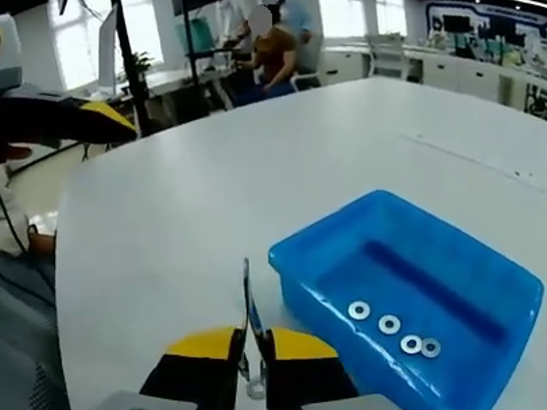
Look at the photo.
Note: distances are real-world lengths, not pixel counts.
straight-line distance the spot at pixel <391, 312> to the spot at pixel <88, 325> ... 10 in
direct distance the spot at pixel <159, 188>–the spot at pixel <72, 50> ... 165 in
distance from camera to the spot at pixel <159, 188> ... 15 in
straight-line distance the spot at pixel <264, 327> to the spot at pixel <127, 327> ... 4 in
